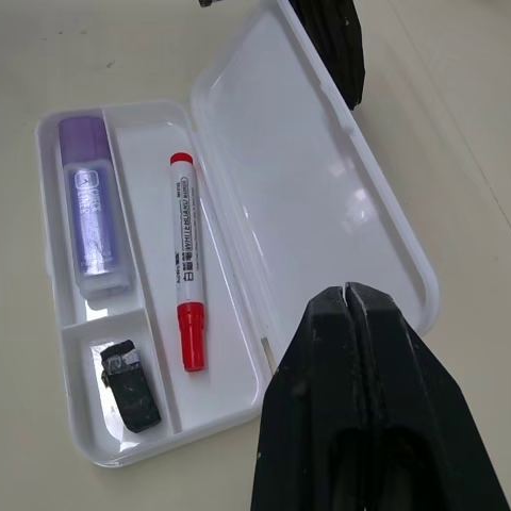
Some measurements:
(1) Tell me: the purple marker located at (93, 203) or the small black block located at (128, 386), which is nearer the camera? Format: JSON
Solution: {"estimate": "small black block"}
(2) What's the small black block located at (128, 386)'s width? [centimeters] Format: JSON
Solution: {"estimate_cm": 1.5}
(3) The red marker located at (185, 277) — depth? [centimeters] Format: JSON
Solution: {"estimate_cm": 21.7}
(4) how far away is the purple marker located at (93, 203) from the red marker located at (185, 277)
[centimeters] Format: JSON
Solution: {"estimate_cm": 6.5}
